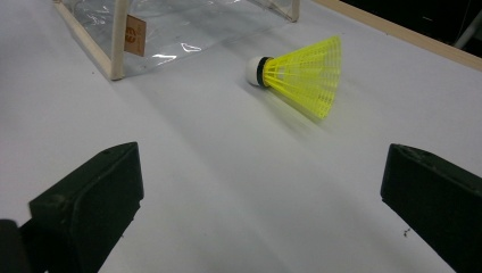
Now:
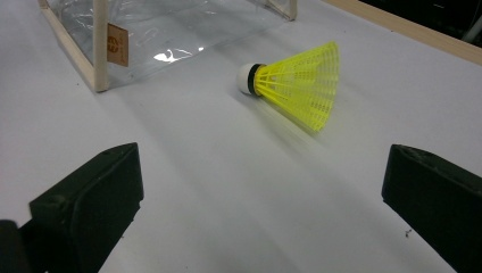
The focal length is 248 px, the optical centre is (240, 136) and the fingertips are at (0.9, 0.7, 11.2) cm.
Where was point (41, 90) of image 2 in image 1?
[57, 77]
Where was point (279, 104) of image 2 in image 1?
[286, 94]
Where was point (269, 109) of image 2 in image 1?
[277, 100]
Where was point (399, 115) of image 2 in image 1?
[397, 110]
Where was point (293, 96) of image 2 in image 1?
[298, 87]
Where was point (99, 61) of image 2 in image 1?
[116, 50]
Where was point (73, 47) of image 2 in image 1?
[87, 38]
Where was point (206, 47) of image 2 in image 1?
[214, 42]
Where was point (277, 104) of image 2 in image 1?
[284, 94]
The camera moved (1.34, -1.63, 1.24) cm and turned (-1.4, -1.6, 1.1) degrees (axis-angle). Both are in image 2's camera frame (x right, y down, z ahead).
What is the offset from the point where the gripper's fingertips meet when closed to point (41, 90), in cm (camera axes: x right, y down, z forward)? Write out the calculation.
Same point in image 1: (57, 77)
Lens distortion: small
Corrected for the turn = (57, 77) rotated by (1.4, 1.6, -1.1) degrees = (65, 75)
Disparity in x = 65 - 41 = 24 px
Pixels from centre = 65 - 240 = -175 px
Depth = (focal length * move right - pixels from centre * move ahead) / disparity = (248 * 1.34 - (-175) * 1.24) / 24 = (332.32 - (-217)) / 24 = 549.32 / 24 = 22.9 cm
Right of the camera ~ -18.6 cm
Down from the camera ~ -4.3 cm
From the fingertips = (right, down, depth) - fingertips = (-18.6, -4.3, 22.9) - (0.9, 0.7, 11.2) = (-19.5, -5.0, 11.7) cm
Between the fingers? no
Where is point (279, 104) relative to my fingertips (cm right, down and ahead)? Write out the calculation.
Same point in image 1: (286, 94)
Lens distortion: small
Corrected for the turn = (286, 94) rotated by (1.4, 1.6, -1.1) degrees = (293, 87)
Disparity in y = 87 - 104 = -17 px
Pixels from centre = 87 - 136 = -49 px
Depth = (focal length * move down - pixels from centre * move ahead) / disparity = (248 * (-1.63) - (-49) * 1.24) / (-17) = (-404.24 - (-60.76)) / (-17) = -343.48 / (-17) = 20.2 cm
Right of the camera = (x - centre x) * depth / focal length = (279 - 240) * 20.2 / 248 = 3.2 cm
Down from the camera = (y - centre y) * depth / focal length = (104 - 136) * 20.2 / 248 = -2.6 cm
From the fingertips = (right, down, depth) - fingertips = (3.2, -2.6, 20.2) - (0.9, 0.7, 11.2) = (2.3, -3.3, 9.0) cm
Between the fingers? no
